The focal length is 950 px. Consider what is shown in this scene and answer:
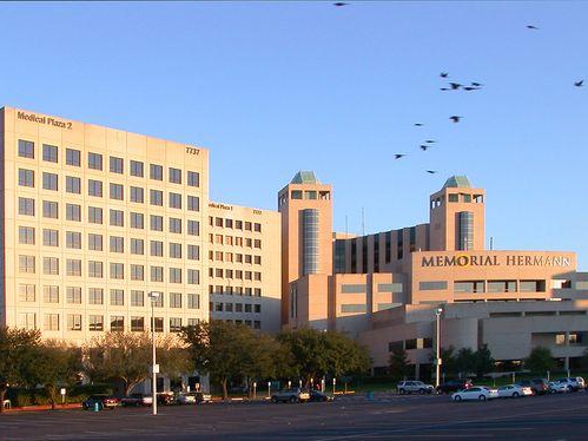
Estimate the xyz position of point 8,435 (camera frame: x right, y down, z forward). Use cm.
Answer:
(-1356, 1023, 4482)

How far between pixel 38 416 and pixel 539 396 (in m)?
40.1

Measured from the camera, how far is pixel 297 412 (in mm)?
62674

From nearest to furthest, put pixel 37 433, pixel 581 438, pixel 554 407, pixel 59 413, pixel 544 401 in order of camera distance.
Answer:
pixel 581 438
pixel 37 433
pixel 554 407
pixel 544 401
pixel 59 413

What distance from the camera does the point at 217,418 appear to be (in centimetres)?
5679

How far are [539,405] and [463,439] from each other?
93.9ft

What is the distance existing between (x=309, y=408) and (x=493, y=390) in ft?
57.5

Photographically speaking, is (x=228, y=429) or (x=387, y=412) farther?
(x=387, y=412)

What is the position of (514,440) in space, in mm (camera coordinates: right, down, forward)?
(7400, 7384, 32018)

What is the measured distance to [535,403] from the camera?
61.9 metres

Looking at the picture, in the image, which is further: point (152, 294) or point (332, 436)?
point (152, 294)

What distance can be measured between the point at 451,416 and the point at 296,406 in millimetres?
29053

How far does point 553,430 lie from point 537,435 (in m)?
2.21

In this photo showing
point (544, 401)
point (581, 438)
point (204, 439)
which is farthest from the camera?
point (544, 401)

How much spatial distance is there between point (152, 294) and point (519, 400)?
2897 centimetres

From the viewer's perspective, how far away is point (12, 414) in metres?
78.3

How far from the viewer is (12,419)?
6679 centimetres

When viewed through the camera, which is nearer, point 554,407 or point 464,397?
point 554,407

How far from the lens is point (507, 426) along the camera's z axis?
39031mm

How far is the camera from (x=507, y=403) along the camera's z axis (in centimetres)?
6500

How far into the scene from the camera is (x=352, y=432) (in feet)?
127

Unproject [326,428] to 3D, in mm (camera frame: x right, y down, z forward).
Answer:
(1459, 9205, 42007)

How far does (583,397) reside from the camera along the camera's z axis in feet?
226
